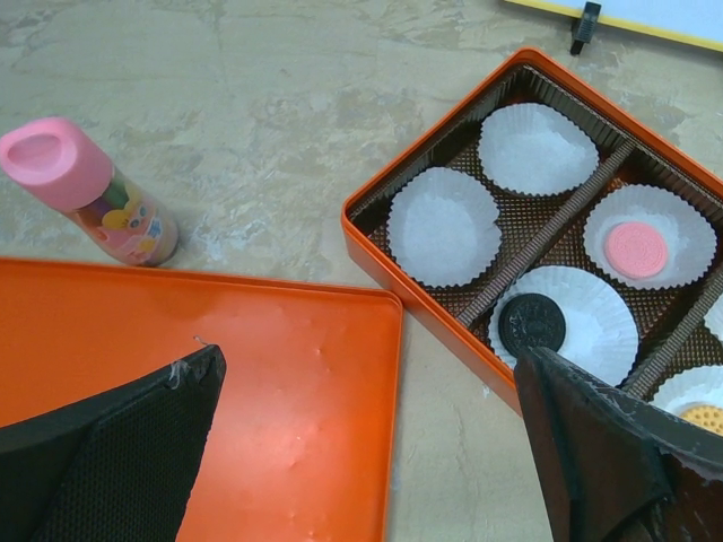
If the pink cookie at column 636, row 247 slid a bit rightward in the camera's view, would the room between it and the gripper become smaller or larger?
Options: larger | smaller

larger

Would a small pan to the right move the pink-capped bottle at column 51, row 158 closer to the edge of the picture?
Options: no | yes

yes

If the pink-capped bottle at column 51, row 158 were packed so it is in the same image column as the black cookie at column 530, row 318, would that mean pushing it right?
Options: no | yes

yes

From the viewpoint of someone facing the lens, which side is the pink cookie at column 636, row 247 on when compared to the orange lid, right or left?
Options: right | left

left

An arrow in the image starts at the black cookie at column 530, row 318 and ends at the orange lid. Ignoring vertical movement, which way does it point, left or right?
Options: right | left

left

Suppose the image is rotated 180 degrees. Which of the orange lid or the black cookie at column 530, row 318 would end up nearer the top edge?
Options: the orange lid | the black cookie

the orange lid

